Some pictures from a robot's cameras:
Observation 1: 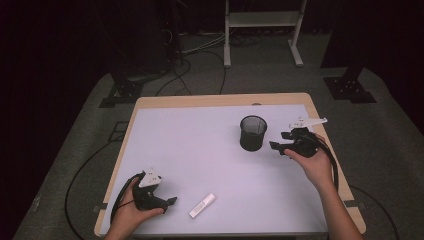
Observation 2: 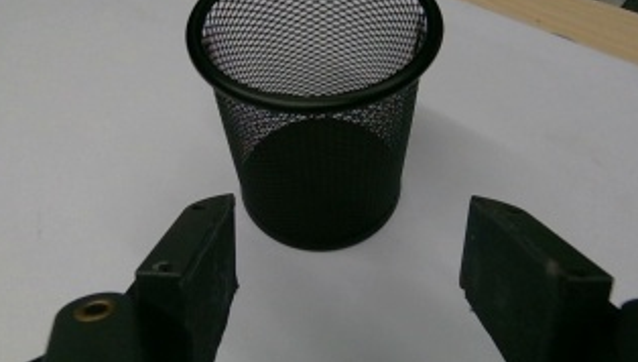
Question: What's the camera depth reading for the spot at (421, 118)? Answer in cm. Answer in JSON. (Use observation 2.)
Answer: {"answer_cm": 26}

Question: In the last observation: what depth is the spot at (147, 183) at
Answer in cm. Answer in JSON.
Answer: {"answer_cm": 24}

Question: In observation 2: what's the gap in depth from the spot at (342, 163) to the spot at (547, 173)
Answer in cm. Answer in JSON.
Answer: {"answer_cm": 7}

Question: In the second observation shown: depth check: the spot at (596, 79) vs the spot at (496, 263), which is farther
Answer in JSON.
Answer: {"answer": "spot at (596, 79)"}

